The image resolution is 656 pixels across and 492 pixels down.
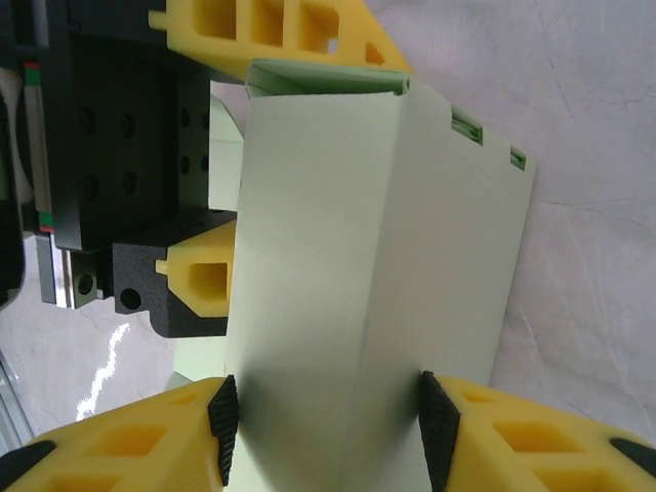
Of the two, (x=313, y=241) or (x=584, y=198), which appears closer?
(x=313, y=241)

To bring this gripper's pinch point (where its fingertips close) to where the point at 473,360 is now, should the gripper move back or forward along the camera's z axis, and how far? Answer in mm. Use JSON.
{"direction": "forward", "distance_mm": 39}

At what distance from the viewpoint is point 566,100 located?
140 mm

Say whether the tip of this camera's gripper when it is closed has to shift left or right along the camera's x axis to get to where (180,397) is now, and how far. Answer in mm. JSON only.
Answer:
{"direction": "left", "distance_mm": 30}

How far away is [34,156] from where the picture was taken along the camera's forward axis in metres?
0.101

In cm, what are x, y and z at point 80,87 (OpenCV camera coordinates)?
(-5.7, -3.8, 9.4)

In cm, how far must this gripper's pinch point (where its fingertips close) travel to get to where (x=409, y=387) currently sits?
1.9

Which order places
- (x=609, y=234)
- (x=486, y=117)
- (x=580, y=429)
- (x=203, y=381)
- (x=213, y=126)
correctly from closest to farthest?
(x=580, y=429) < (x=203, y=381) < (x=609, y=234) < (x=486, y=117) < (x=213, y=126)

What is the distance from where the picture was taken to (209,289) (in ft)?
0.358

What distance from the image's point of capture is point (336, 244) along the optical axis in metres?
0.077

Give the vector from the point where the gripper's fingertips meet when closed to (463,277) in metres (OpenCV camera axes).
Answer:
(0.038, -0.027, 0.019)

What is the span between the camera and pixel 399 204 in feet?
0.255

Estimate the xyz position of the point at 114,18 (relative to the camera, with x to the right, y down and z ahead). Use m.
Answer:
(-0.047, -0.052, 0.090)

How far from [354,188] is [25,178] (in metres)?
0.088

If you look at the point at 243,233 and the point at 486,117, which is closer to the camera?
the point at 243,233

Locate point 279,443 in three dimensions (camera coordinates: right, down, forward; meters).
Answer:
(-0.010, 0.043, 0.087)

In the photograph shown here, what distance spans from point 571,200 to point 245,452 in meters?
0.132

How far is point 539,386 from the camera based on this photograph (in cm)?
14.7

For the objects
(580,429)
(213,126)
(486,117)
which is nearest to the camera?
(580,429)

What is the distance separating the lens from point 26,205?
104mm

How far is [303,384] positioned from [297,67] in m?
0.065

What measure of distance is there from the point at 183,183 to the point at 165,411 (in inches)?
3.24

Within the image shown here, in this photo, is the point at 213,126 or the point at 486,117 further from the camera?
the point at 213,126

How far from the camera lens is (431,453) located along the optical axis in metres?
0.086

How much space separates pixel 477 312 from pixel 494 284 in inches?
0.60

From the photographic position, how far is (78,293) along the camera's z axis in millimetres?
112

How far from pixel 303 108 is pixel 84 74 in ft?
0.183
